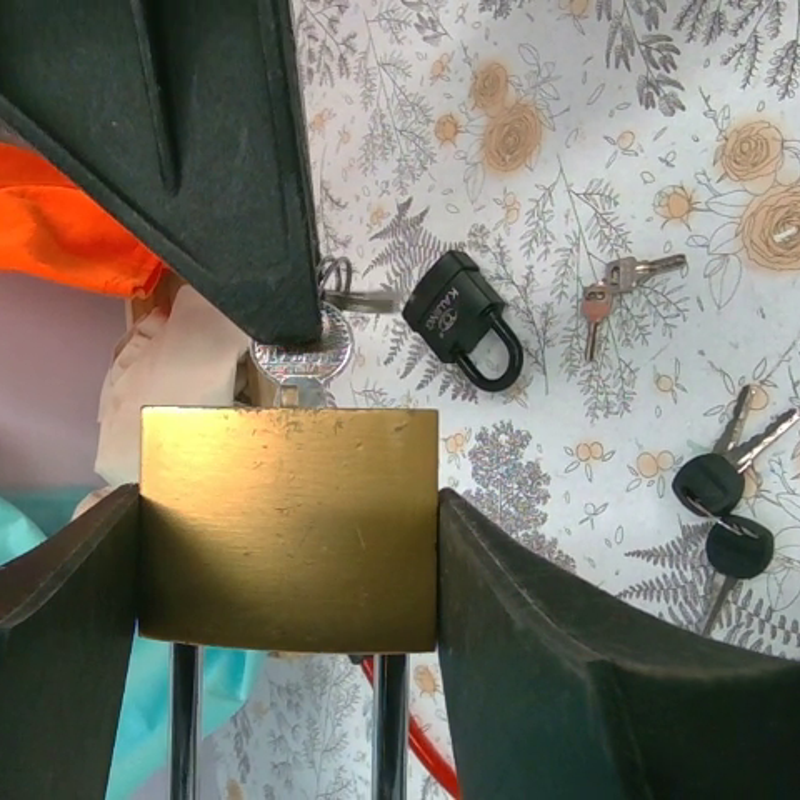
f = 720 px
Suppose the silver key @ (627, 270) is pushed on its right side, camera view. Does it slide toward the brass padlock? Yes
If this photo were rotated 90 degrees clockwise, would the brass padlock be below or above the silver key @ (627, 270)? Above
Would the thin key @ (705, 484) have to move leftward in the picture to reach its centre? Yes
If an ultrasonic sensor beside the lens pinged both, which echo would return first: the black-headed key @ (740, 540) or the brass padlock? The brass padlock
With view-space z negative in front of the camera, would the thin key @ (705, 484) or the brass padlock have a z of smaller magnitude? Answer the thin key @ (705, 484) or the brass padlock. The brass padlock
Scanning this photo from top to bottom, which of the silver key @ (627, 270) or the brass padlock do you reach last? The brass padlock
